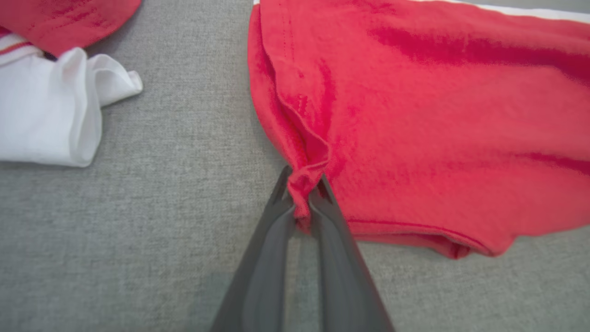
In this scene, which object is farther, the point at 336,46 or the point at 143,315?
the point at 336,46

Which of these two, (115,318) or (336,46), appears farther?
(336,46)

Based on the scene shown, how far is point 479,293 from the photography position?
0.097m

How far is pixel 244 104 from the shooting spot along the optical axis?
120mm

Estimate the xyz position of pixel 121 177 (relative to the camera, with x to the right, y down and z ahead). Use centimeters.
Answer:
(-7.7, 0.8, 9.8)

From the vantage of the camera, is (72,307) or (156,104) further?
(156,104)

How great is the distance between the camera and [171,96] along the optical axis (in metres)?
0.117

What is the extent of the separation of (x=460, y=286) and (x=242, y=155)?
0.115m

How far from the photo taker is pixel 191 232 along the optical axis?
0.093m

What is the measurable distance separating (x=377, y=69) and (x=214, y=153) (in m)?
0.099

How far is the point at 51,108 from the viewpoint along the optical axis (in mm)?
87

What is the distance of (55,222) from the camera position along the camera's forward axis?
8.9 cm

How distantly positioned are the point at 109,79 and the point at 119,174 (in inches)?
1.76

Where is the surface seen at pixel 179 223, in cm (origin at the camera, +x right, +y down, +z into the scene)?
(-4.8, 2.7, 9.4)

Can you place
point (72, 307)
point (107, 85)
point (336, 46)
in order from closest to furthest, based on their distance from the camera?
point (72, 307), point (107, 85), point (336, 46)

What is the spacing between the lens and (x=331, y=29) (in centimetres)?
13.1

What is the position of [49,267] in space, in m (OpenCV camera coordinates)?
(-0.096, 0.043, 0.083)

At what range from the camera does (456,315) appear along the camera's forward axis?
0.304ft

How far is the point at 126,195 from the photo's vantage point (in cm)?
9.6

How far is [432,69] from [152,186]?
0.161 m

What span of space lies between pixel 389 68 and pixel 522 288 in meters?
0.128

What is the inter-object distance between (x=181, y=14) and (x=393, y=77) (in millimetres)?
140

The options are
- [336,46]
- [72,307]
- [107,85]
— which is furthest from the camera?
[336,46]
